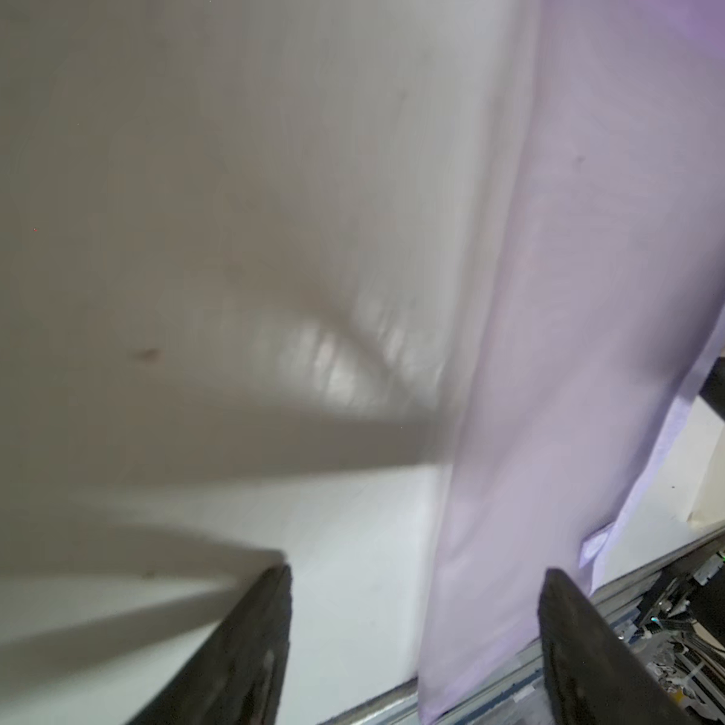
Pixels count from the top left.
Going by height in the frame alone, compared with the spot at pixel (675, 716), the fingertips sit higher.
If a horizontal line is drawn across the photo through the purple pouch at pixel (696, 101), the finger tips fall below it.
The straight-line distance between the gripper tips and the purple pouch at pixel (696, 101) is 0.12 metres.
